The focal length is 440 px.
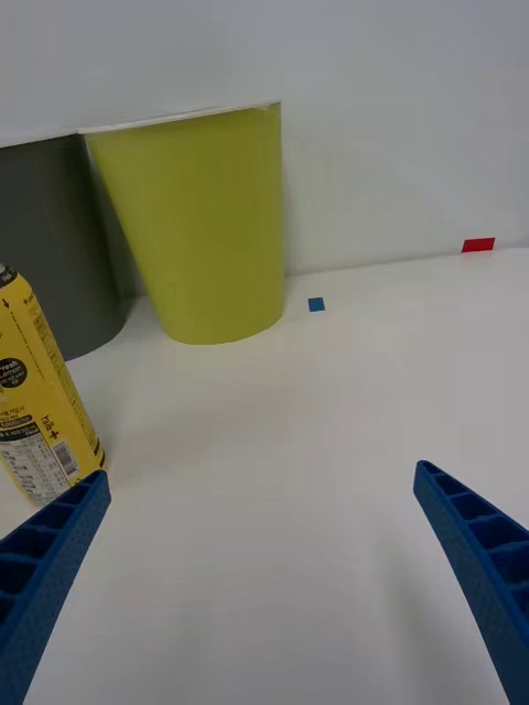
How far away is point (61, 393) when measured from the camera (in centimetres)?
28.5

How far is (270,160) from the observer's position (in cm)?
42.8

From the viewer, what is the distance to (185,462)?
1.114ft

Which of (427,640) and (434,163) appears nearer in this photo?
(427,640)

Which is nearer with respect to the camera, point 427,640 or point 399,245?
point 427,640

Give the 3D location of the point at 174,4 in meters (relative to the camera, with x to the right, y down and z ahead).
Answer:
(-0.093, -0.381, 0.464)

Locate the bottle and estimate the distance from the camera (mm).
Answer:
(39, 398), 272 mm

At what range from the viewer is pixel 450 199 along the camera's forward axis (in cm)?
59.6

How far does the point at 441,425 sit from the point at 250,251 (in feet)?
0.823

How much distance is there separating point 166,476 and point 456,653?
213 millimetres

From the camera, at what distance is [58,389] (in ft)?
0.933

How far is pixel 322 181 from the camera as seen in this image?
576 millimetres

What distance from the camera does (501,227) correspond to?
62.2 centimetres

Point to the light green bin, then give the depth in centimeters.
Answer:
[204,220], 41.6 centimeters

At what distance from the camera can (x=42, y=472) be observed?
292 millimetres

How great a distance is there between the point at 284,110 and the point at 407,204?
0.209 m

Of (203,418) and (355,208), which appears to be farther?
(355,208)

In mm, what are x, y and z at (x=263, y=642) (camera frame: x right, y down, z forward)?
(2, 147, 219)

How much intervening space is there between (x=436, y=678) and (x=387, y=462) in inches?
5.39
